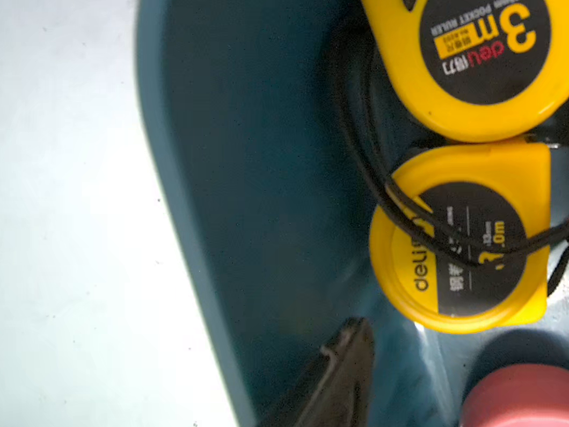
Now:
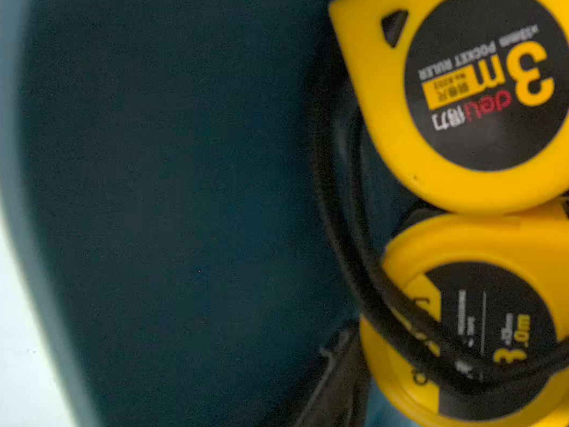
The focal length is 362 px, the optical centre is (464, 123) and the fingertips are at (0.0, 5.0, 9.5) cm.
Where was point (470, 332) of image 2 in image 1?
[458, 242]
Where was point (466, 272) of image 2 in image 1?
[453, 191]
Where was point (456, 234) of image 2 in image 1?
[444, 162]
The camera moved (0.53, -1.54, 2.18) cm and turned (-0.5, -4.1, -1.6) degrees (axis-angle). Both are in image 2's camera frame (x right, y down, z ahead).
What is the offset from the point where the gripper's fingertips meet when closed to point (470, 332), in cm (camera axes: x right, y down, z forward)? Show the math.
Same point in image 1: (458, 242)
Lens distortion: small
Without the rotation = (458, 242) rotated by (0.5, 4.1, 1.6) degrees = (481, 239)
Disparity in y = 239 - 332 = -93 px
Pixels from centre = 239 - 123 = 116 px
Depth = (focal length * move down - pixels from centre * move ahead) / disparity = (362 * (-1.54) - 116 * 2.18) / (-93) = (-557.48 - 252.88) / (-93) = -810.36 / (-93) = 8.7 cm
Right of the camera: about 0.1 cm
Down from the camera: about 4.7 cm
From the fingertips = (right, down, depth) - fingertips = (0.1, 4.7, 8.7) - (0.0, 5.0, 9.5) = (0.1, -0.3, -0.8) cm
Is that point where the fingertips would close? yes
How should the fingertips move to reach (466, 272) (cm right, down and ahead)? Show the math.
Same point in image 1: (453, 191)
Lens distortion: small
Without the rotation = (453, 191) rotated by (0.5, 4.1, 1.6) degrees = (477, 188)
Disparity in y = 188 - 272 = -84 px
Pixels from centre = 188 - 123 = 65 px
Depth = (focal length * move down - pixels from centre * move ahead) / disparity = (362 * (-1.54) - 65 * 2.18) / (-84) = (-557.48 - 141.7) / (-84) = -699.18 / (-84) = 8.3 cm
Right of the camera: about 0.0 cm
Down from the camera: about 3.2 cm
From the fingertips = (right, down, depth) - fingertips = (0.0, 3.2, 8.3) - (0.0, 5.0, 9.5) = (0.0, -1.8, -1.2) cm
Is that point where the fingertips would close? no
